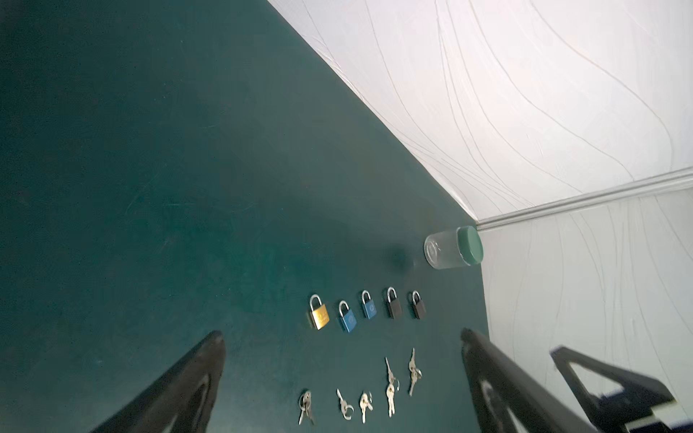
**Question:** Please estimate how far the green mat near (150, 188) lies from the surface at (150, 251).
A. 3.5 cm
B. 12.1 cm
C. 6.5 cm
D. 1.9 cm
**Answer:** C

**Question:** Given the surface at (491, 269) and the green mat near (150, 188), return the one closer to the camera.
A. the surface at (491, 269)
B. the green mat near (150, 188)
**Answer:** B

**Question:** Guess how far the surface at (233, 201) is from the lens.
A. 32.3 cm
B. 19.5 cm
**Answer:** A

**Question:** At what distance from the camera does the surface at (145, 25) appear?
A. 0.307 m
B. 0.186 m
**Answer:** A

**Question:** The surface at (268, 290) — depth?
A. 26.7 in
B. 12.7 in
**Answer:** B

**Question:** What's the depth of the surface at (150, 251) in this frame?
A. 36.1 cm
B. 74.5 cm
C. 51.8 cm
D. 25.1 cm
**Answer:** D

